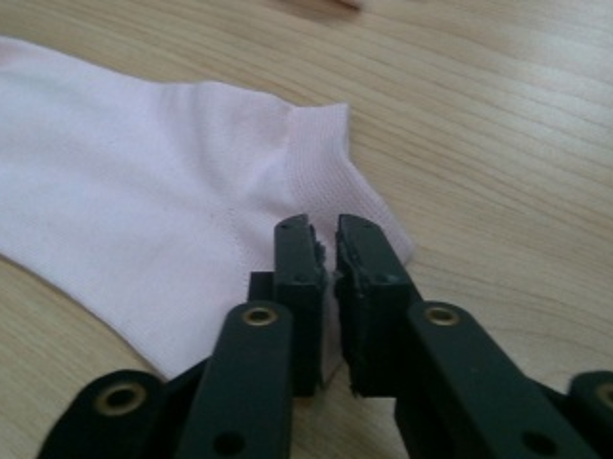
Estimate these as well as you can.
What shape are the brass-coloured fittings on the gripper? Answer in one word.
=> Round
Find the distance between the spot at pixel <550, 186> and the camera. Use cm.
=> ~12.8 cm
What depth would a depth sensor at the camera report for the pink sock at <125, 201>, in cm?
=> ~11.2 cm
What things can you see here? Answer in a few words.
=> Pale pink sock, black gripper, wood-grain surface
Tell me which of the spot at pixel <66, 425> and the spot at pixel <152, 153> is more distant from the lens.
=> The spot at pixel <152, 153>
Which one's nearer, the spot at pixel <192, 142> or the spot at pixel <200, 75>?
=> The spot at pixel <192, 142>
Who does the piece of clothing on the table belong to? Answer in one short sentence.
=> I can't tell from the photo who owns it.
